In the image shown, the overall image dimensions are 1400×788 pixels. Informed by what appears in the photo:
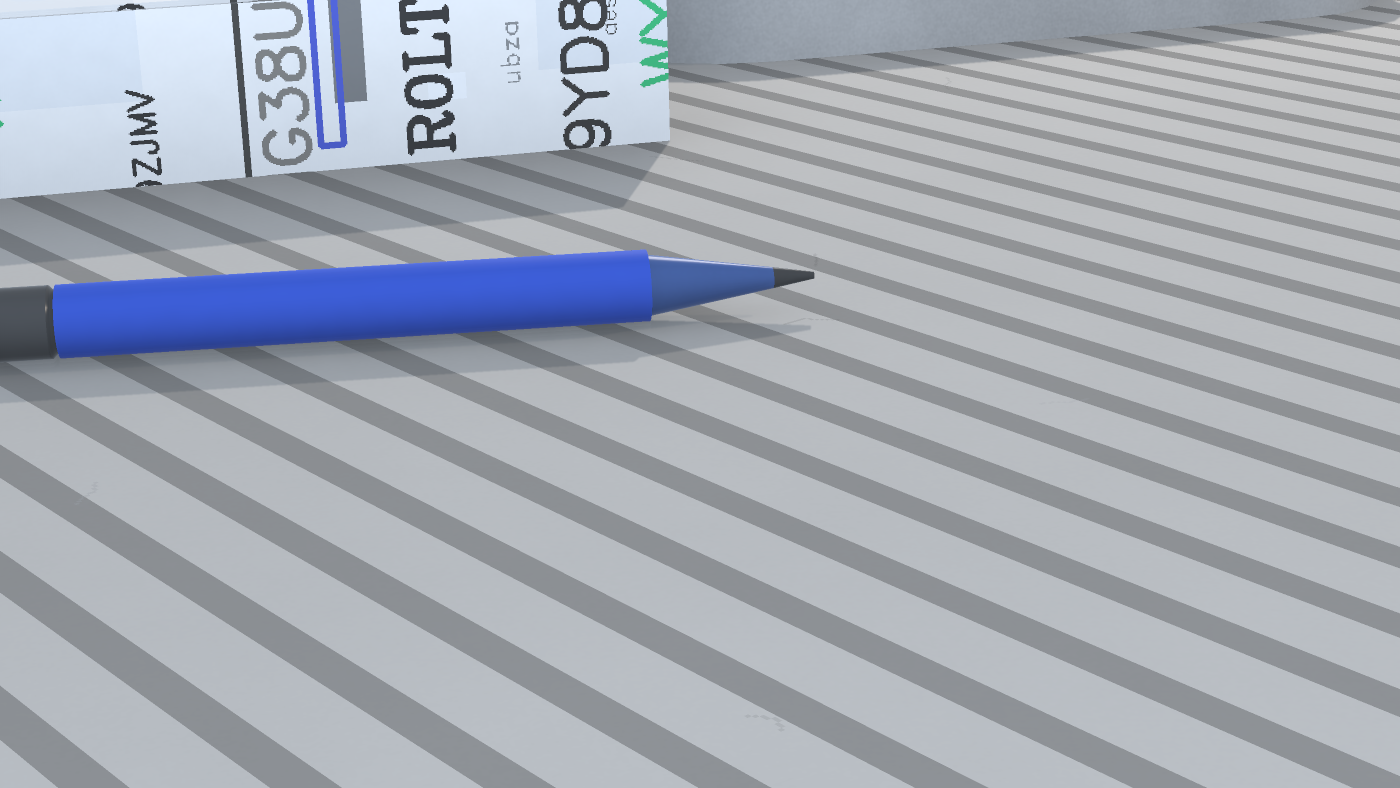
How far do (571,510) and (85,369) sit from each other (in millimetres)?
86

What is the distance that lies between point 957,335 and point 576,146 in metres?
0.12

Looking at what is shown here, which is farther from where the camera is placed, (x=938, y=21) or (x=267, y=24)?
(x=938, y=21)

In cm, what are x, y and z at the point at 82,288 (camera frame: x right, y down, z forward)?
(-8.4, -1.4, 32.5)

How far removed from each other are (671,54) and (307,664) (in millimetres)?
286

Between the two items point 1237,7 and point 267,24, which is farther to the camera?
point 1237,7

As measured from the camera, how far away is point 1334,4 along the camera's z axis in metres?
0.54

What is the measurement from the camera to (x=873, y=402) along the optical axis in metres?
0.30

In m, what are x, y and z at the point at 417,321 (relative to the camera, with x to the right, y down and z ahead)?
(-0.039, -0.010, 0.330)

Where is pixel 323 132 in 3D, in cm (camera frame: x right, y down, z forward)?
(-6.6, -4.6, 42.1)

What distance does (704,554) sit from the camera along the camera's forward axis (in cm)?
26.1

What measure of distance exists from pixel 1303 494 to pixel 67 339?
16.3 centimetres

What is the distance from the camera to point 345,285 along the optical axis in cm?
32.8

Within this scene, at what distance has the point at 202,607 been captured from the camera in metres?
0.25

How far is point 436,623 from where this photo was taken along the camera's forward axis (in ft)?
0.81

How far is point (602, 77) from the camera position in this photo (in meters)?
0.43

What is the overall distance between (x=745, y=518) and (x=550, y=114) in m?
0.18

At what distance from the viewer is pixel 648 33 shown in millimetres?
432

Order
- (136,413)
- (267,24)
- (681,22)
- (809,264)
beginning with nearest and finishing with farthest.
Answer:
1. (136,413)
2. (809,264)
3. (267,24)
4. (681,22)

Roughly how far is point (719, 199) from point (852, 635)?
169mm

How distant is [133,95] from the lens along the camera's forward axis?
41.0 cm

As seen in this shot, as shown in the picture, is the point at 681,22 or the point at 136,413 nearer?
the point at 136,413

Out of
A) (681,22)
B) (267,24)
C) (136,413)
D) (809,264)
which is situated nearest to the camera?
(136,413)
